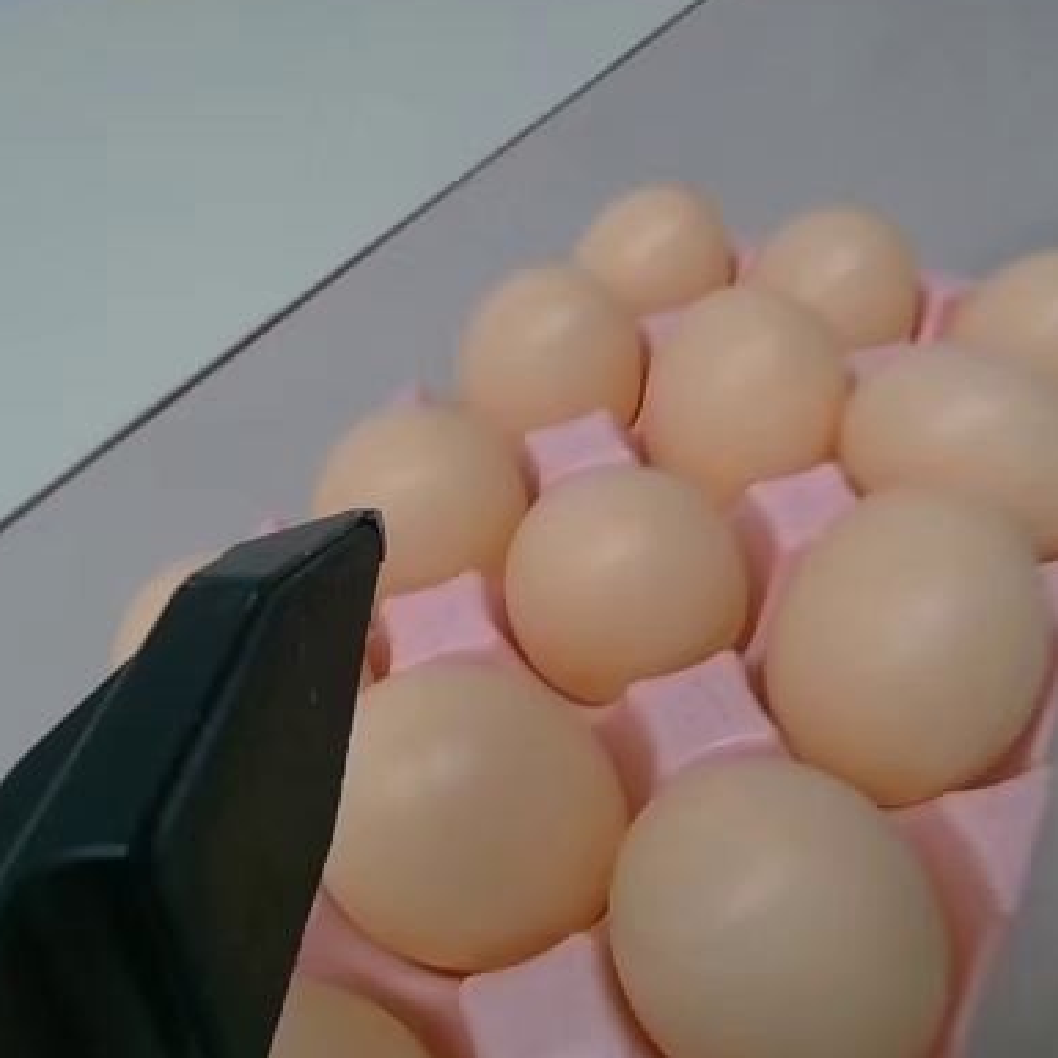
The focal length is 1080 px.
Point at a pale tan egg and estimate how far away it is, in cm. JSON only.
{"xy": [779, 935], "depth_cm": 12.1}
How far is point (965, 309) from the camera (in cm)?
22.6
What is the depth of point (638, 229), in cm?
24.8
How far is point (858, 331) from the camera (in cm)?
22.8
